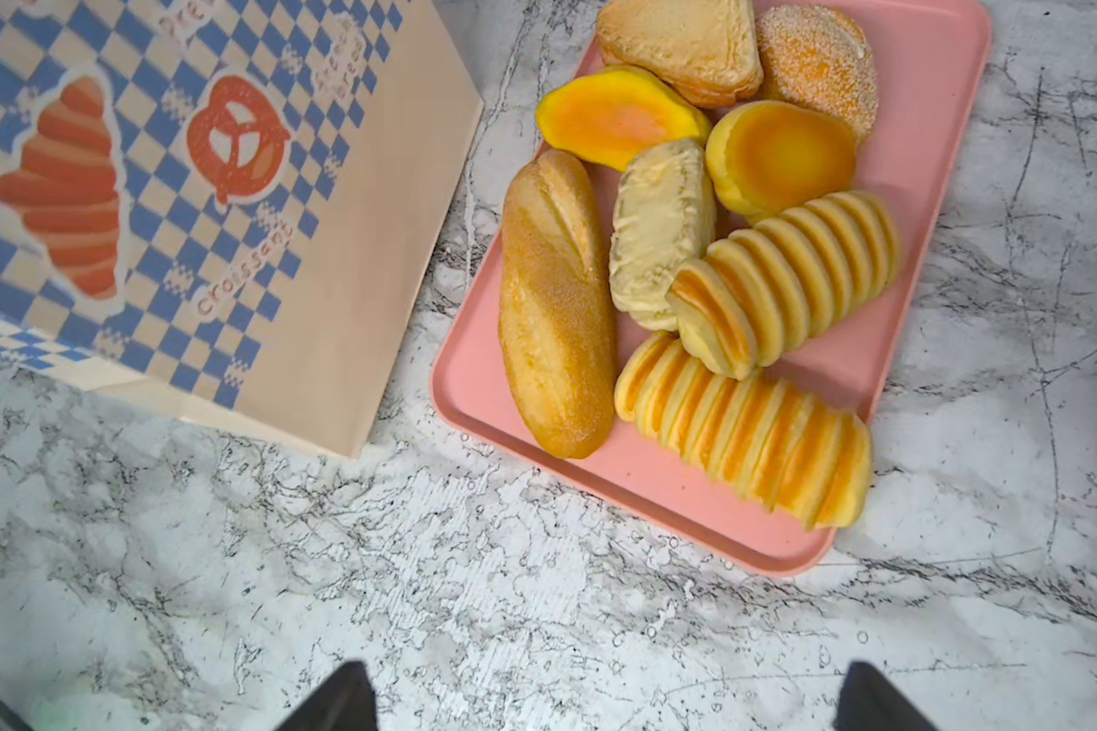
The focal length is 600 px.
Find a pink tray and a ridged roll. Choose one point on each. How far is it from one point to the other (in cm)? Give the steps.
Pink tray: pixel (927, 30), depth ~ 41.1 cm
Ridged roll: pixel (767, 439), depth ~ 31.2 cm
Offset across the image ~ 28.5 cm
Depth offset = 41.1 - 31.2 = 9.9 cm
Distance = sqrt(offset across the image**2 + depth offset**2) = sqrt(28.5**2 + 9.9**2) = 30.2 cm
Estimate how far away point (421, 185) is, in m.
0.417
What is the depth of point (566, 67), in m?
0.476
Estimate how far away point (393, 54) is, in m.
0.374
